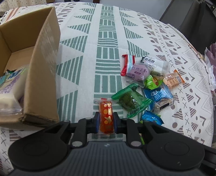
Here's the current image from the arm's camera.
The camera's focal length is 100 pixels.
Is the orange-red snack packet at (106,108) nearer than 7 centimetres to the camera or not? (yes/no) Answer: No.
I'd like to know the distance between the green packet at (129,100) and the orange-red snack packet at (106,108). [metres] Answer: Approximately 0.042 metres.
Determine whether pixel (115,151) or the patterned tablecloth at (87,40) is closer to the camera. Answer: Pixel (115,151).
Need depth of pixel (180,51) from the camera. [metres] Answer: Approximately 0.332 metres.
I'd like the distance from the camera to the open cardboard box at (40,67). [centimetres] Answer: Approximately 8.9 centimetres.
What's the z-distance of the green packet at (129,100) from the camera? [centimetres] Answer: Approximately 16.0 centimetres.
